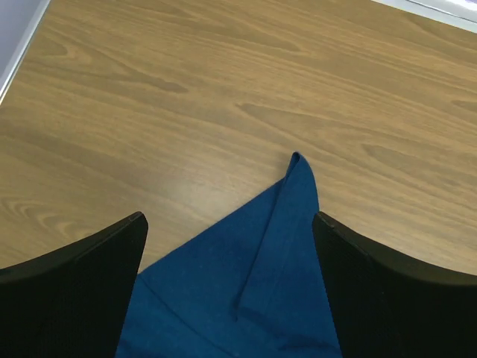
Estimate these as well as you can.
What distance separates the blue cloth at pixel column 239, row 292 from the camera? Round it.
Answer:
0.26 m
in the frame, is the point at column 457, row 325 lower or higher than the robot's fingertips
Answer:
lower
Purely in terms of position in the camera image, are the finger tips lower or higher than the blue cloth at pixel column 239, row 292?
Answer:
higher
